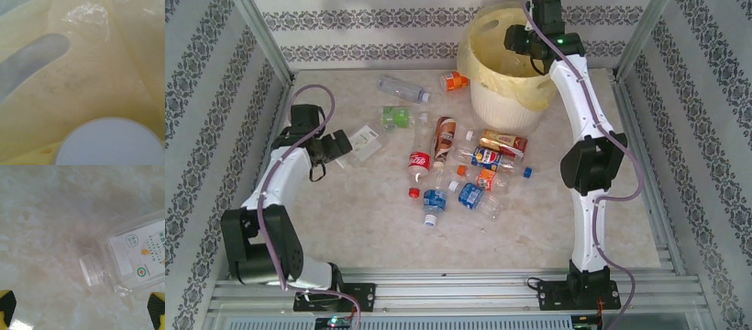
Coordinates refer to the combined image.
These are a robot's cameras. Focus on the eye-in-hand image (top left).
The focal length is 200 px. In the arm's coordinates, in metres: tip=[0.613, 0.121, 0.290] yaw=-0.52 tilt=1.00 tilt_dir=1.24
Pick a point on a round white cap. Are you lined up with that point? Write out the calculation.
Round white cap: pixel (111, 156)
Going straight down, the gripper lands at: (112, 150)
Offset right in the image ~ 0.007 m
Offset up in the image ~ -0.006 m
Image right, in the arm's axes = (cos(yaw), sin(yaw)) = (cos(-0.52), sin(-0.52)) = (0.868, -0.497)
Image up, in the arm's axes = (-sin(yaw), cos(yaw)) = (0.497, 0.868)
Move = offset right * image right + offset up * image up = 0.007 * (0.868, -0.497) + (-0.006) * (0.497, 0.868) = (0.003, -0.009) m
Target = tip + move = (0.613, 0.121) + (0.003, -0.009) = (0.616, 0.112) m
Length of the move = sqrt(0.003**2 + (-0.009)**2) = 0.009 m
Lined up (within 0.02 m)? 0.009 < 0.02, so yes
